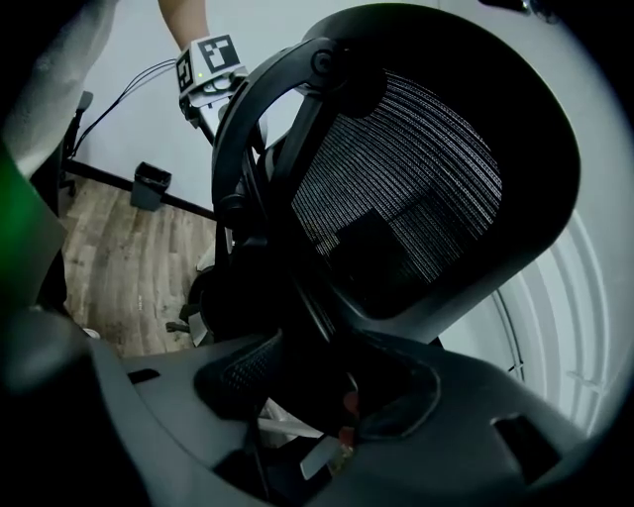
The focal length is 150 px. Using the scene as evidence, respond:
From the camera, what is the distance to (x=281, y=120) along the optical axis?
879 mm

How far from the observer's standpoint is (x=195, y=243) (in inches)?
42.22

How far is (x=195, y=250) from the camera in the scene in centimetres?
104.8

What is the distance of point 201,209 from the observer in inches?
47.31

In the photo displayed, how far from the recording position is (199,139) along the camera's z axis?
0.73 metres

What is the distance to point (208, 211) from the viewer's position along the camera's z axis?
1.26m

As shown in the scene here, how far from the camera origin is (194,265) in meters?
0.98

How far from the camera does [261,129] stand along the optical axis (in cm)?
20.2

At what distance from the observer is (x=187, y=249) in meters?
0.98

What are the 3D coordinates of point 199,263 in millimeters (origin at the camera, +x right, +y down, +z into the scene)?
(-909, 80, 980)
